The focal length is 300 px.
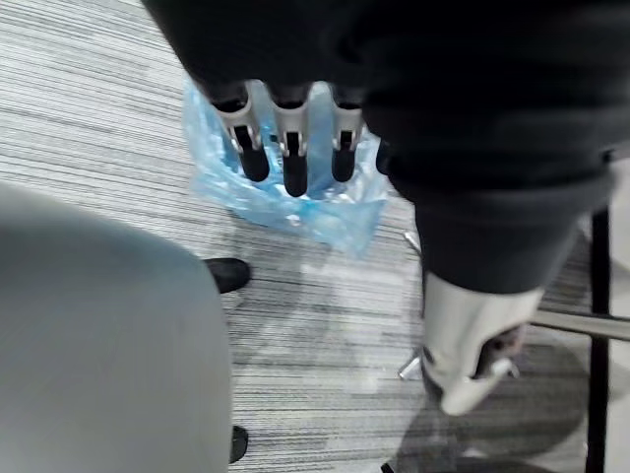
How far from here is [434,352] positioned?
0.240 feet

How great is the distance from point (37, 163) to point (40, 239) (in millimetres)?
542

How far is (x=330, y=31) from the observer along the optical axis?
52 millimetres

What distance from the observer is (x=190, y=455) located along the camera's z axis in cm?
12.4

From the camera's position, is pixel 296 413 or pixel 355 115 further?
pixel 296 413

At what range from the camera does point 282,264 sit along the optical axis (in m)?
0.585

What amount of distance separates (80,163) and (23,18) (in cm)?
26.2

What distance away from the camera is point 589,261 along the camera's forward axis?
0.840 m

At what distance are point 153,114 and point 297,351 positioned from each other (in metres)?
0.508

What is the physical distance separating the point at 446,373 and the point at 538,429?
952 mm

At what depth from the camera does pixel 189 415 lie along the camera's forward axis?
126mm

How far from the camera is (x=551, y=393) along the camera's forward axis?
775 millimetres

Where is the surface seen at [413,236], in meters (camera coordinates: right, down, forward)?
(0.204, -0.017, 0.680)

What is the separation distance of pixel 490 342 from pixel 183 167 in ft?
1.908

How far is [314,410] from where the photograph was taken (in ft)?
1.911

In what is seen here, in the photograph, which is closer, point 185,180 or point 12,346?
point 12,346

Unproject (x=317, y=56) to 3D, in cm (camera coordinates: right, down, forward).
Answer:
(-0.1, -3.7, 6.0)

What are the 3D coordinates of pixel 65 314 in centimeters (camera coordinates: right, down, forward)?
(-7.8, 2.1, 9.0)

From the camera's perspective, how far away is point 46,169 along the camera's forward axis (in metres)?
0.477

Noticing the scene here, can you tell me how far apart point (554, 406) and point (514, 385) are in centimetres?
15.2

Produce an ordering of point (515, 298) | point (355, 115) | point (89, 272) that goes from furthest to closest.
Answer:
point (355, 115) > point (89, 272) > point (515, 298)

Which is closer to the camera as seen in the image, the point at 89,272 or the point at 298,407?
the point at 89,272

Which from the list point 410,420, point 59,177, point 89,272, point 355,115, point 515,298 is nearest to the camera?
point 515,298
